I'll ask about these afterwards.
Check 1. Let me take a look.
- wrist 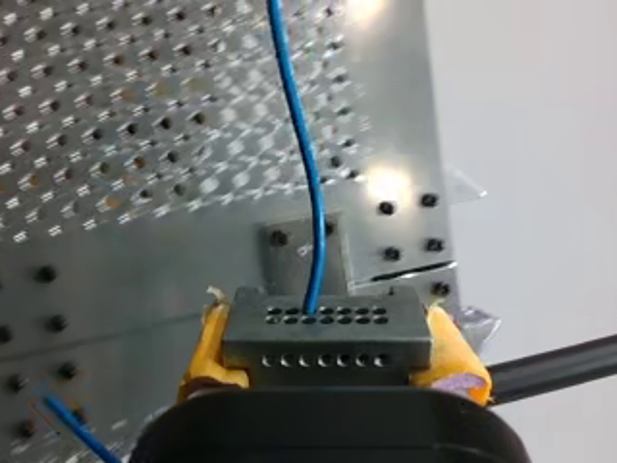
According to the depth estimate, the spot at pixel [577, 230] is 430 mm from the camera.
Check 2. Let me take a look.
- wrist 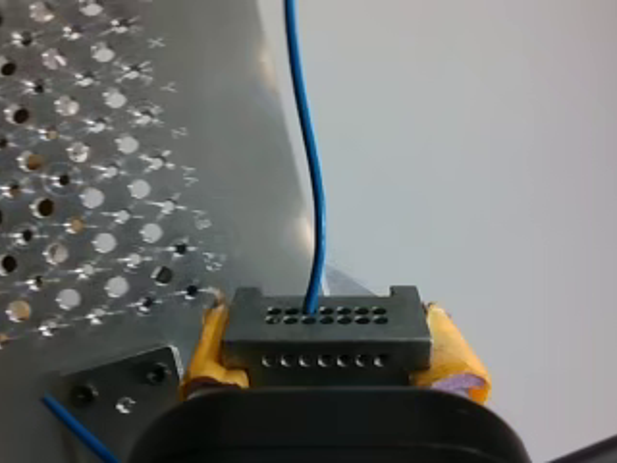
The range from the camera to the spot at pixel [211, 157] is 266 mm.
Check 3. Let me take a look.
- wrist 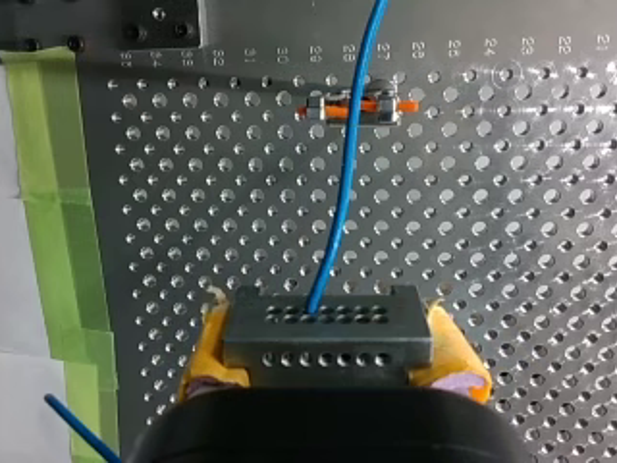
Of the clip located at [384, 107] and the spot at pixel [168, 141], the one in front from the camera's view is the clip located at [384, 107].
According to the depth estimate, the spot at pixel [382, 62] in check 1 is 369 mm from the camera.
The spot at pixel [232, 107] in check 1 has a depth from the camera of 357 mm.
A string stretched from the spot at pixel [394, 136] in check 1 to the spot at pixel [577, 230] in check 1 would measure 166 mm.
